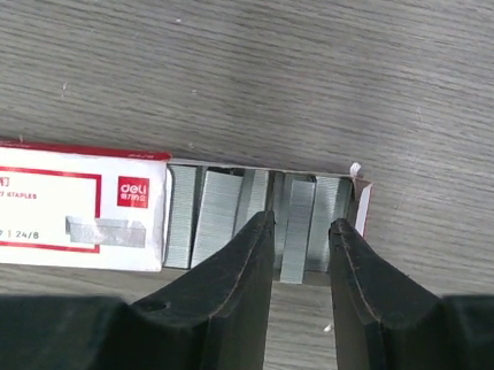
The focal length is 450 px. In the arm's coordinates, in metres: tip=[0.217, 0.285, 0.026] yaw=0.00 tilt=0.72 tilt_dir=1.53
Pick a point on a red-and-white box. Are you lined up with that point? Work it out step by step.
Red-and-white box: at (39, 205)
Spot straight below the gripper: (299, 219)
Gap right in the image ≈ -0.084 m
Gap up in the image ≈ 0.008 m
Image right, in the arm's axes = (cos(yaw), sin(yaw)) = (cos(0.00), sin(0.00)) = (1.000, 0.000)
Image up, in the arm's axes = (-sin(yaw), cos(yaw)) = (0.000, 1.000)
Move = gap right × image right + gap up × image up = -0.084 × (1.000, 0.000) + 0.008 × (0.000, 1.000) = (-0.084, 0.008) m
New position = tip + move = (0.217, 0.285) + (-0.084, 0.008) = (0.133, 0.293) m
Distance to move = √((-0.084)² + 0.008²) = 0.084 m
Lined up (within 0.02 m)? 0.084 ≥ 0.02, so no
